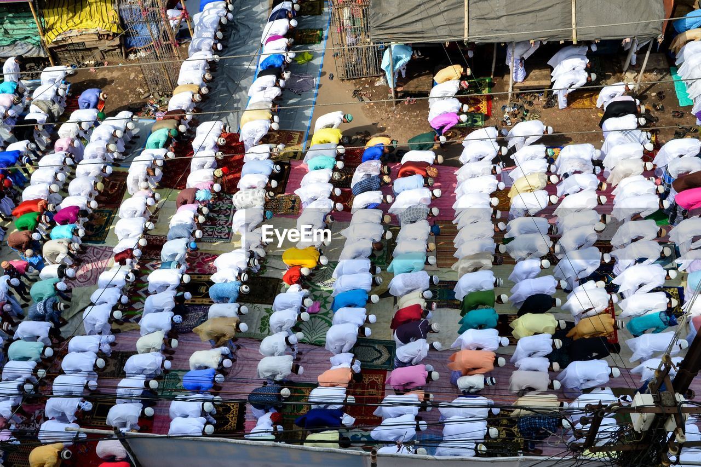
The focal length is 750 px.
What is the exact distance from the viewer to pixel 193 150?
15.4 m

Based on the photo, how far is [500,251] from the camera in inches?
511

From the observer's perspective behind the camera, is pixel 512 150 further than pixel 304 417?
Yes

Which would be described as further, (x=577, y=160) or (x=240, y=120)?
(x=240, y=120)

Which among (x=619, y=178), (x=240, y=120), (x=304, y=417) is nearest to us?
(x=304, y=417)

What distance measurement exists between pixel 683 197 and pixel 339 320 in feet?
19.9

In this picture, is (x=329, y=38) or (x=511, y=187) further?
(x=329, y=38)

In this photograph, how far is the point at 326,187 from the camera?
1388 centimetres

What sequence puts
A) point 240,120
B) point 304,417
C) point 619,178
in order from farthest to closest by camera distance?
1. point 240,120
2. point 619,178
3. point 304,417

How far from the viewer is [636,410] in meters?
6.43

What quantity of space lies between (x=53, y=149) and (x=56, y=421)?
276 inches

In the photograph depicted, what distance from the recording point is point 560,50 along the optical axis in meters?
15.4

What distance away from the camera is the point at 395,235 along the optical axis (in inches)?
540

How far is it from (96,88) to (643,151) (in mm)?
11649

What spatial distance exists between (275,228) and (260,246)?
0.54 metres

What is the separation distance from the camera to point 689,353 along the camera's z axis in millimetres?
6668

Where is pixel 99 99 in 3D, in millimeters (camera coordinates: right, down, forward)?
(-5570, -2971, 16750)

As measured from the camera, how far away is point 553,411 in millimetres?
8477

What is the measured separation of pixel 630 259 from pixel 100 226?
986 cm

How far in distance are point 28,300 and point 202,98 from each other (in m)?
5.63

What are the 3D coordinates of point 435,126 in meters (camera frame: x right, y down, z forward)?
(1.66, -2.09, 14.75)

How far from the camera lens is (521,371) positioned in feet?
36.7

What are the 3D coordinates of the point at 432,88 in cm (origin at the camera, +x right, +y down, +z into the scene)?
(170, -299, 1552)
